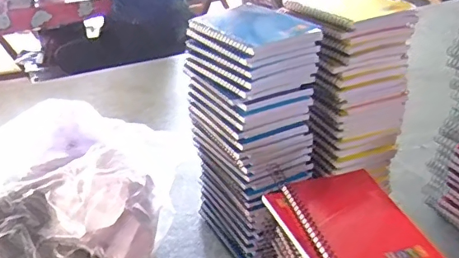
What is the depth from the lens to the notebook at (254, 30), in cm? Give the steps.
Opposite edges: (187, 31), (322, 35)
Real span across the line of sight ~ 14.3 cm
Span in the image = sqrt((322 - 187)**2 + (35 - 31)**2) = 135 px
Focal length ~ 490 px
Distance from the camera = focal length * real span / span in the image = 490 * 14.3 / 135 = 51.9 cm
